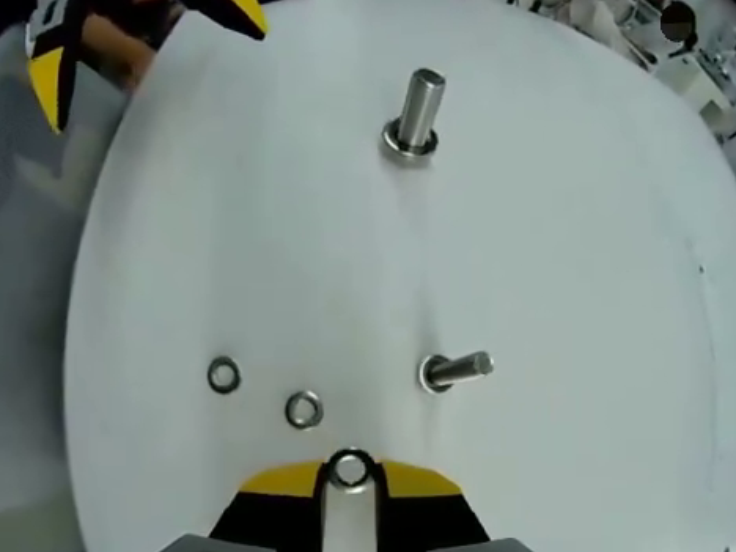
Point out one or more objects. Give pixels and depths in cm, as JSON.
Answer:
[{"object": "table", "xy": [576, 249], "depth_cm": 20.7}]

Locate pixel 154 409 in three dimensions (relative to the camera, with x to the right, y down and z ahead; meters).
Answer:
(-0.114, 0.069, 0.142)

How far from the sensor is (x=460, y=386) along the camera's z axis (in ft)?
0.542

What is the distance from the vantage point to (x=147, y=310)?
16.1cm

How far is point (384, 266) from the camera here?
0.184m

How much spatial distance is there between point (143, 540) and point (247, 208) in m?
0.211

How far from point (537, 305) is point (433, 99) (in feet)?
0.437

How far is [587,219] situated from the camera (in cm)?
21.9

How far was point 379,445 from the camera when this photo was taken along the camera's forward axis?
15.0 cm

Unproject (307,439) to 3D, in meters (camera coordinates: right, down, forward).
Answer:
(-0.029, 0.080, 0.148)

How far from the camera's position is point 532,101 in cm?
26.5

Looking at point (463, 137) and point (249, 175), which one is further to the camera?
point (463, 137)

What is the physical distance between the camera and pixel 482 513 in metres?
0.141

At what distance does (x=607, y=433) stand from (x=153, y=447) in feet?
0.924

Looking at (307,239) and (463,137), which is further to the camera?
(463,137)

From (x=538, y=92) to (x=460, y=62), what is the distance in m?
0.086

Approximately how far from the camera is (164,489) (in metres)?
0.127
